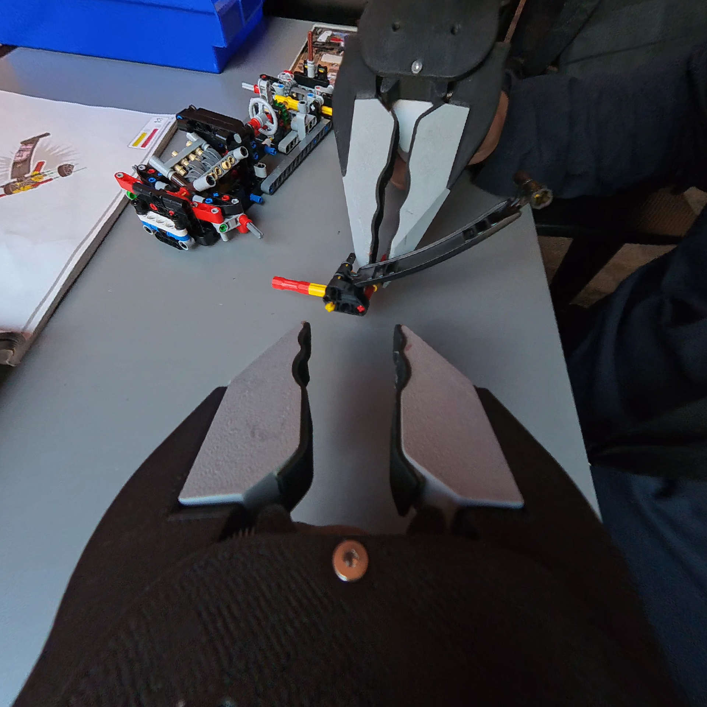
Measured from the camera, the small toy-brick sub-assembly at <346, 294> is 16.3 cm away.
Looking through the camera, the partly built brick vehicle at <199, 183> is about 20.4 cm away.
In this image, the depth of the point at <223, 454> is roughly 7.2 cm.
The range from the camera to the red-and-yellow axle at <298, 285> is 17.6 cm.
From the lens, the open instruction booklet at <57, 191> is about 23.5 cm away.
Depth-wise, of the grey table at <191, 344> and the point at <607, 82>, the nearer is the grey table at <191, 344>.
